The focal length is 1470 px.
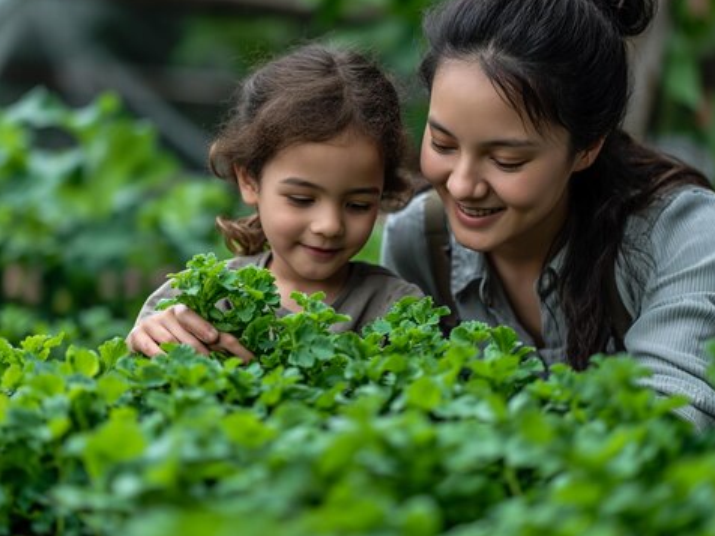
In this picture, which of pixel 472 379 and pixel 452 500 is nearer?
pixel 452 500

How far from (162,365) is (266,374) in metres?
0.22

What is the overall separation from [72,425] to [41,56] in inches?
300

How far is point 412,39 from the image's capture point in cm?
511

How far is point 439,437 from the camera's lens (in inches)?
52.5

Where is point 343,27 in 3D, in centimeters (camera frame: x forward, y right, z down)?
(627, -6, -103)

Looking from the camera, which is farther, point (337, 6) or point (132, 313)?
point (337, 6)

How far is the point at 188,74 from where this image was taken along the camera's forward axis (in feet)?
32.7

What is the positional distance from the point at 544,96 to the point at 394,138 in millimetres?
305

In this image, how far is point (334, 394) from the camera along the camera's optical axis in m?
1.63

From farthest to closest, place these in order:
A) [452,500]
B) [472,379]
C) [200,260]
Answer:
[200,260], [472,379], [452,500]

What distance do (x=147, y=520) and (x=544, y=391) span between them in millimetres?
676

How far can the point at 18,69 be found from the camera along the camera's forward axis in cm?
820

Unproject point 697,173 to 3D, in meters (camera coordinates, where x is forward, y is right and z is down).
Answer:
(2.79, 0.65, -0.18)

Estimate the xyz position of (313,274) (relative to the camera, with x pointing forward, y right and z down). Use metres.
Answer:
(2.50, -0.08, 0.01)

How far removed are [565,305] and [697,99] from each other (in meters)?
2.18

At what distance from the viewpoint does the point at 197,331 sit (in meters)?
2.04

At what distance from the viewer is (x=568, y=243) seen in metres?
2.69

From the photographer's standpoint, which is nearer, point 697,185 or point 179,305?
point 179,305

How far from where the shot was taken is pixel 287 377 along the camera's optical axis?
5.46 ft

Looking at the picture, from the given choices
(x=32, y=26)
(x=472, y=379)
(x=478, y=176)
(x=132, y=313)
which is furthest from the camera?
(x=32, y=26)

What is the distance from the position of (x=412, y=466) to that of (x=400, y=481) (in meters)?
0.02

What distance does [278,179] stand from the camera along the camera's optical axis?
97.9 inches
